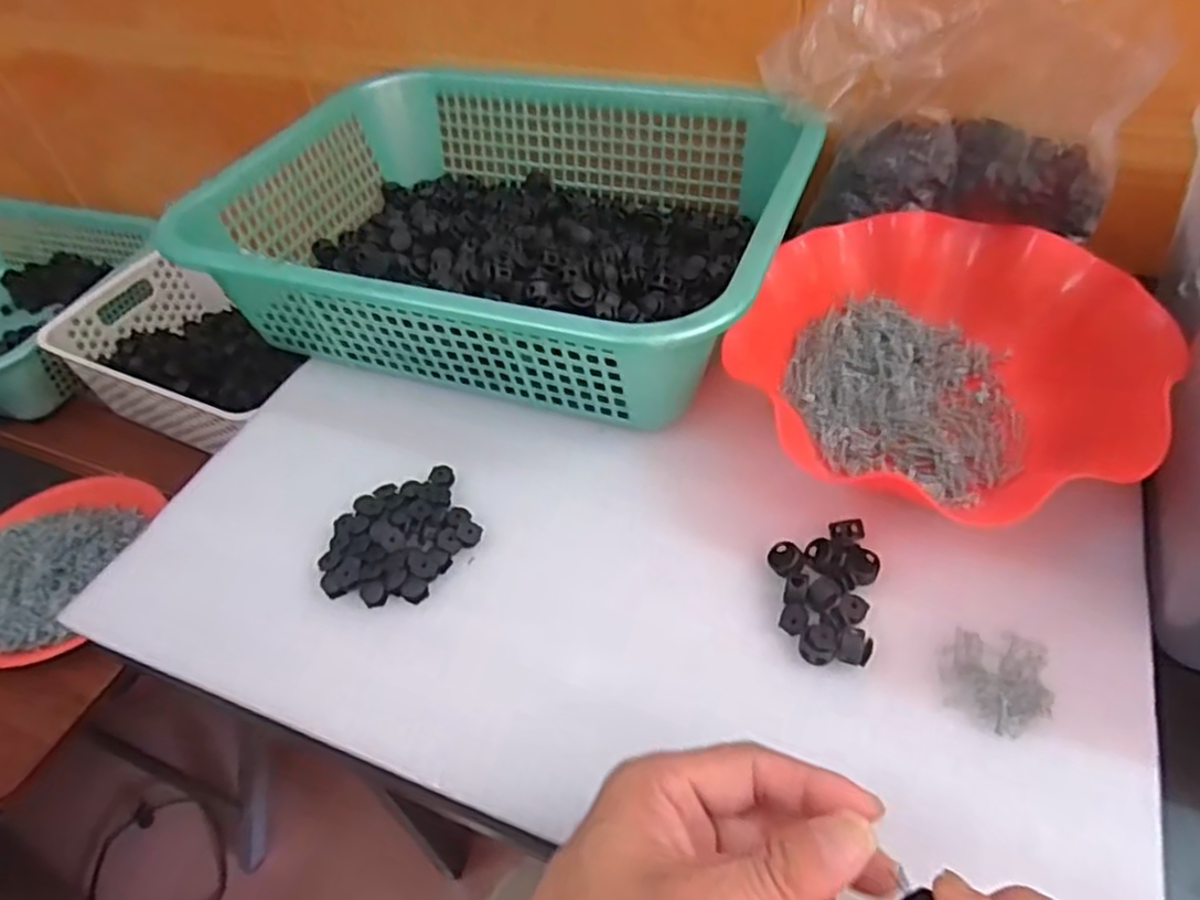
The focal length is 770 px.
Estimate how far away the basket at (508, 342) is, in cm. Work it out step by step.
Opposite edges: (191, 191), (742, 313)
Physical size ≈ 39.8 cm
Apparent size = √((742 - 191)² + (313 - 191)²) = 564 px
Depth = focal length · physical size / apparent size = 770 · 39.8 / 564 = 54.3 cm
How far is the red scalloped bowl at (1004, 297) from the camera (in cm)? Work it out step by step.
Opposite edges: (748, 308), (1170, 444)
Physical size ≈ 25.0 cm
Apparent size = √((1170 - 748)² + (444 - 308)²) = 443 px
Depth = focal length · physical size / apparent size = 770 · 25.0 / 443 = 43.5 cm
